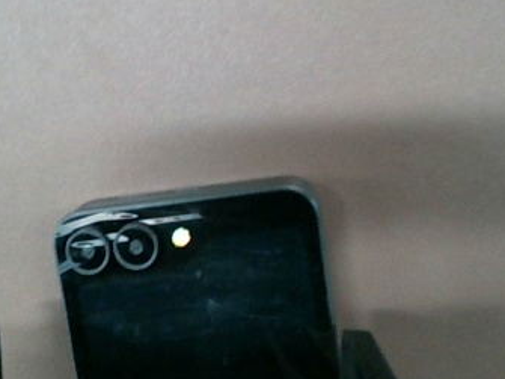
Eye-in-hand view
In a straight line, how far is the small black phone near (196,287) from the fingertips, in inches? 0.9 inches, roughly.
